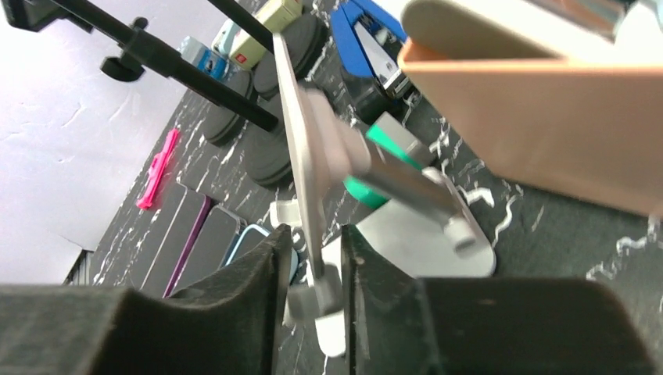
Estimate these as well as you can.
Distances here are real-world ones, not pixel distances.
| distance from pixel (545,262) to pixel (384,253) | 82 millimeters |
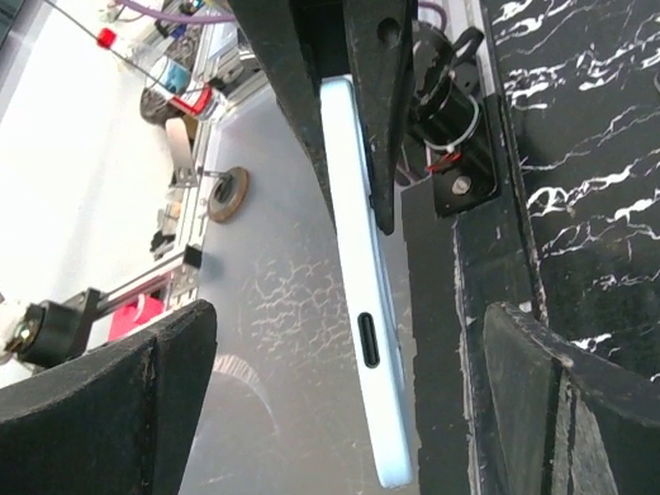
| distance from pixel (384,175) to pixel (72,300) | 957 millimeters |
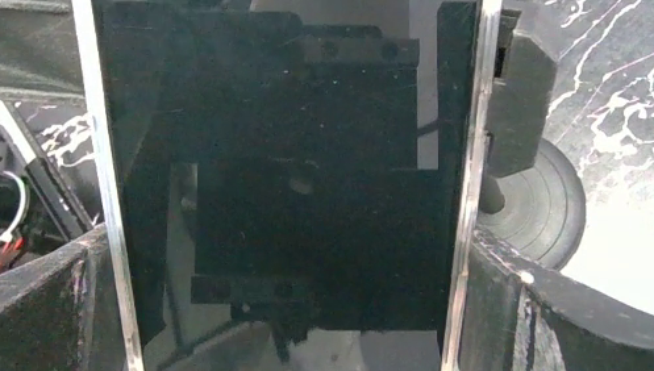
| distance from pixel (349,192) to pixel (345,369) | 43 millimeters |
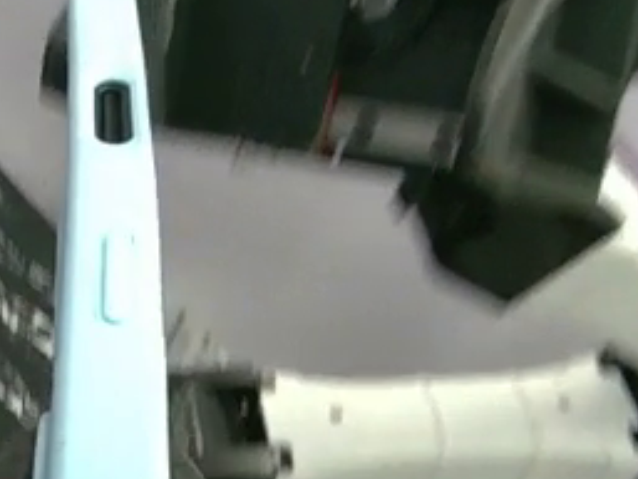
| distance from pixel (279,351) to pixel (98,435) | 750 millimeters |
